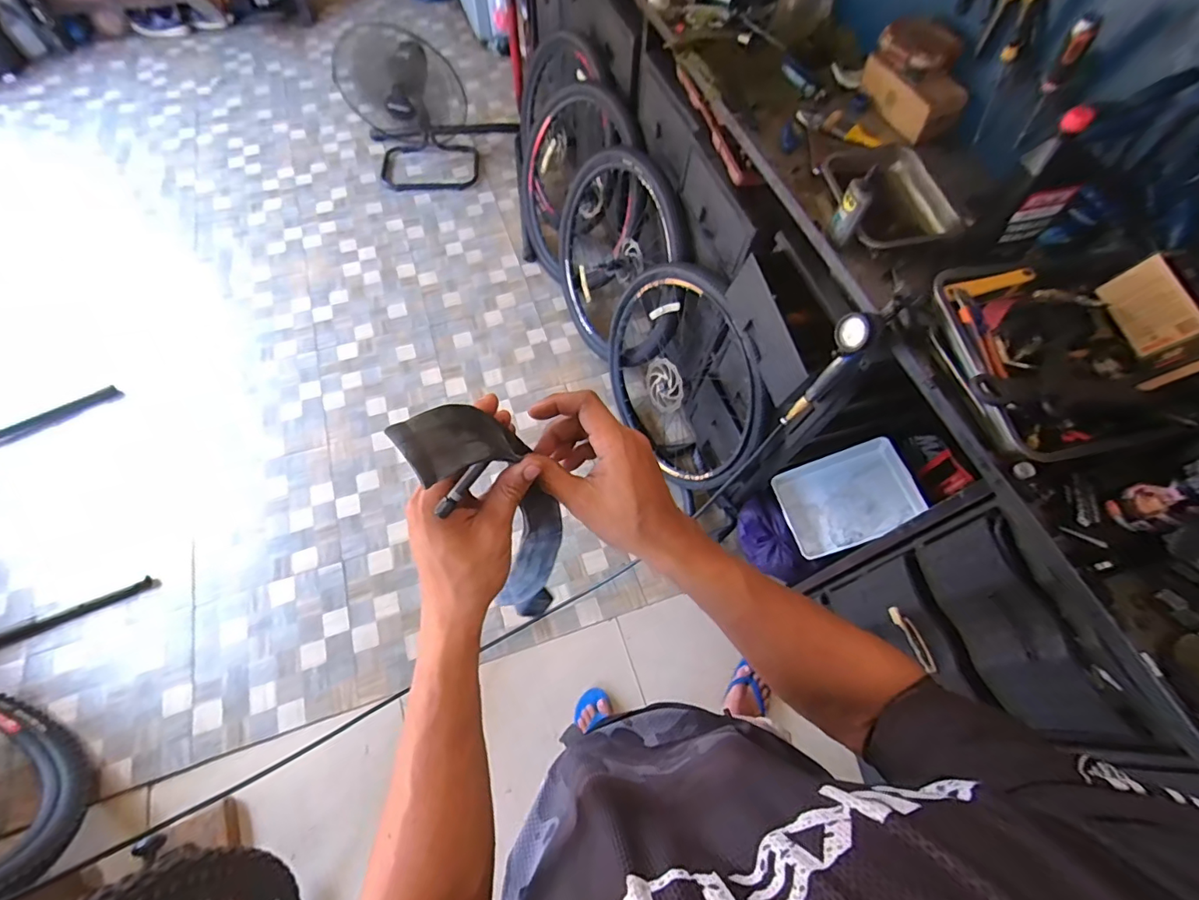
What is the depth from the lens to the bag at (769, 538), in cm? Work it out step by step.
Edge pixels: (747, 501), (792, 585)
Actual span parallel to the image plane ≈ 26.6 cm
Span in the image = √((792 - 747)² + (585 - 501)²) = 95 px
Focal length ≈ 510 px
Depth = focal length × actual span / span in the image = 510 × 26.6 / 95 = 142.8 cm
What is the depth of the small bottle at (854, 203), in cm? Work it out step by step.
Edge pixels: (873, 168), (834, 243)
Actual span parallel to the image plane ≈ 14.5 cm
Span in the image = √((873 - 834)² + (243 - 168)²) = 85 px
Depth = focal length × actual span / span in the image = 510 × 14.5 / 85 = 87.0 cm
